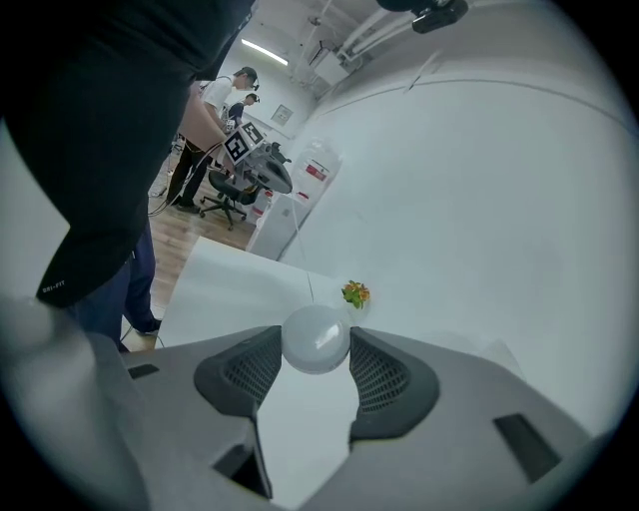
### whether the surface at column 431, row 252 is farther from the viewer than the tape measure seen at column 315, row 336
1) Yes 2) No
1) Yes

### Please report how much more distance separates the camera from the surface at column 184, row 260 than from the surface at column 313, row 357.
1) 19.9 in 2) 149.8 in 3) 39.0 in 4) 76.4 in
3) 39.0 in

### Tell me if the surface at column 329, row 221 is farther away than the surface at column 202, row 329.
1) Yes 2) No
1) Yes

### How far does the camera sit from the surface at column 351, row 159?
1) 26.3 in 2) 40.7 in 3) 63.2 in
2) 40.7 in

